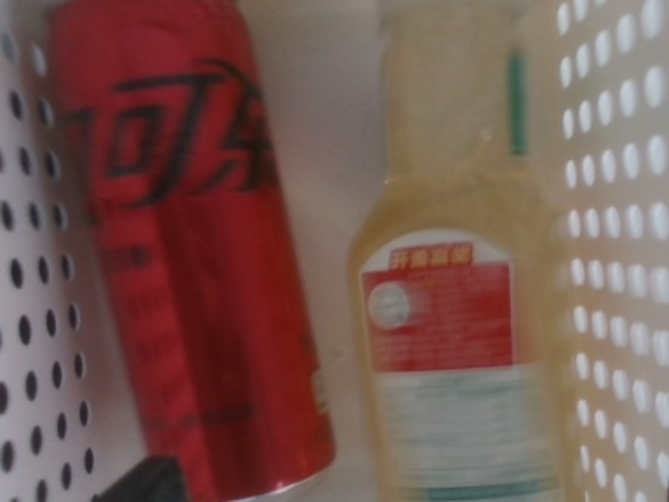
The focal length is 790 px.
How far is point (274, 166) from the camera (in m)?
0.236
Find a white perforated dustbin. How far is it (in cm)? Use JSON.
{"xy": [654, 236], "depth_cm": 19.9}
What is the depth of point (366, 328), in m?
0.213
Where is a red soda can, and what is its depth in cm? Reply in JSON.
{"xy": [183, 253], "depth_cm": 21.6}
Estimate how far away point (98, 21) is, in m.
0.212
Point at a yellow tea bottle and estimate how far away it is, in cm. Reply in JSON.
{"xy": [460, 340], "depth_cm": 20.3}
